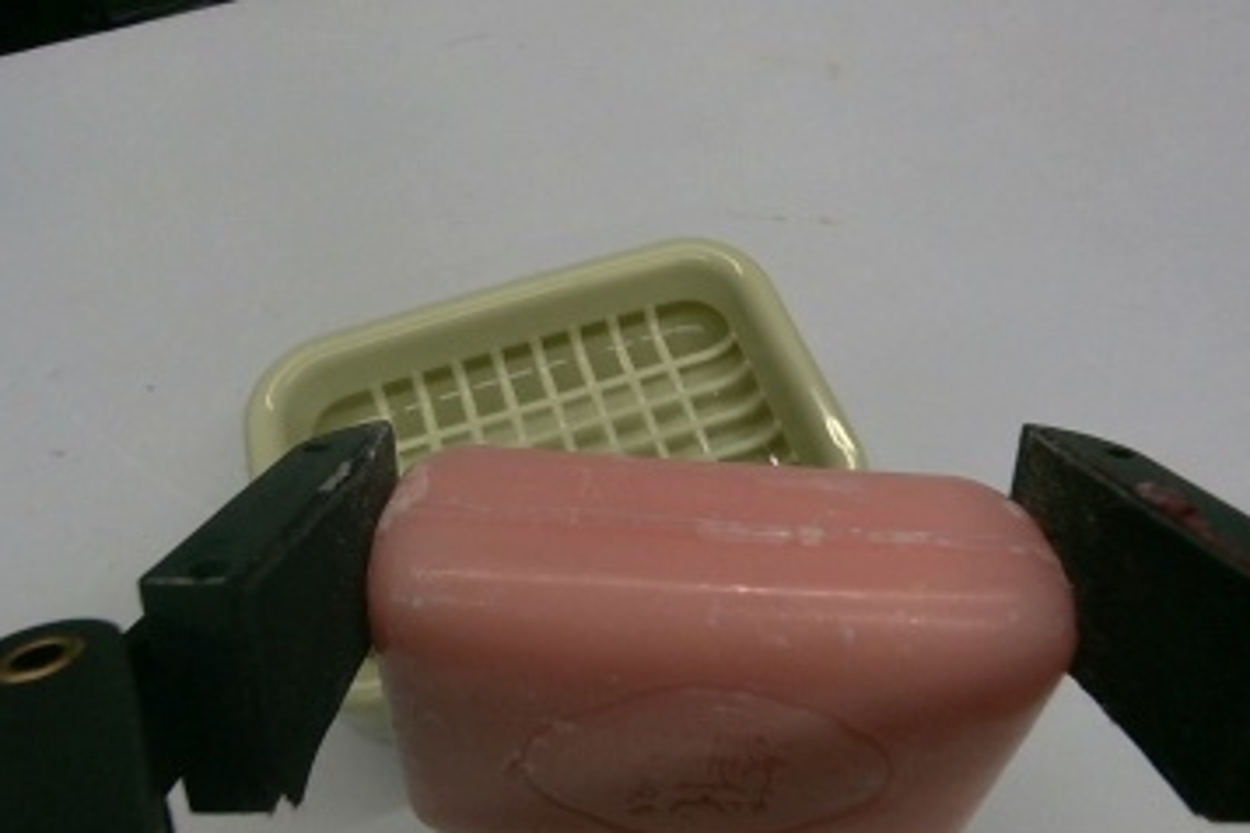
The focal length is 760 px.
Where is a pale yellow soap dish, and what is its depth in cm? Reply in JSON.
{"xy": [561, 376], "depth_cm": 18.5}
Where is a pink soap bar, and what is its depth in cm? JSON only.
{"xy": [709, 659], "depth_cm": 7.1}
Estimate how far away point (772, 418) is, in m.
0.174
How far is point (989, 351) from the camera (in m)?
0.206
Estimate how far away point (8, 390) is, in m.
0.204
